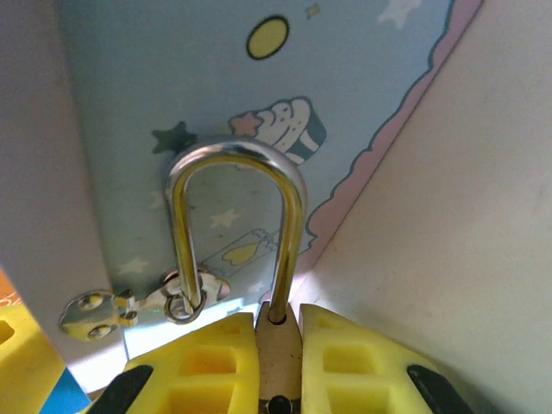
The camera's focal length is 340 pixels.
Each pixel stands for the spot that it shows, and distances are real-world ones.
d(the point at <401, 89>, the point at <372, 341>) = 52 mm.
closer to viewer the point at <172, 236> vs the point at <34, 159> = The point at <34, 159>.
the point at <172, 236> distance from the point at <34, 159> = 28 mm.
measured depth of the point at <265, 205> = 75 mm.
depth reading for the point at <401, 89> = 60 mm.
